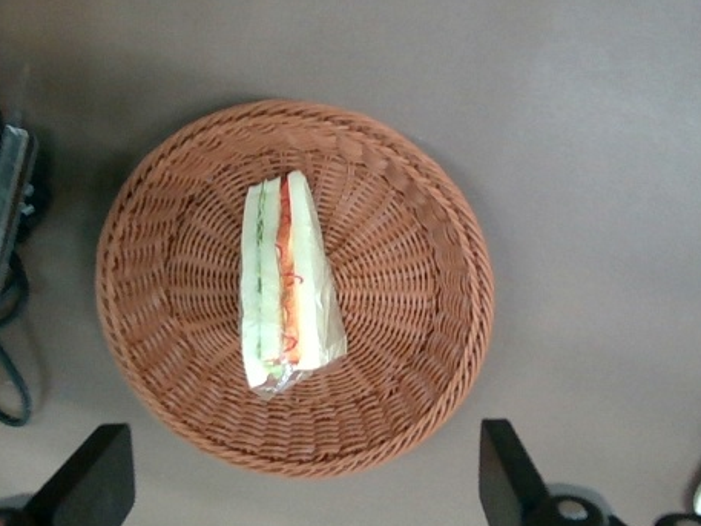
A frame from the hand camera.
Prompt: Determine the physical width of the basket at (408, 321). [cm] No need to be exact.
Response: Roughly 29cm.

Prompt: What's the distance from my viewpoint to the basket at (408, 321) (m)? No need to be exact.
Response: Roughly 0.48m.

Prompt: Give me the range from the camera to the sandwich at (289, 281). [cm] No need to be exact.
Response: Roughly 40cm.

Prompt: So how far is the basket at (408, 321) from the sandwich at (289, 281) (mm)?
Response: Roughly 127mm.

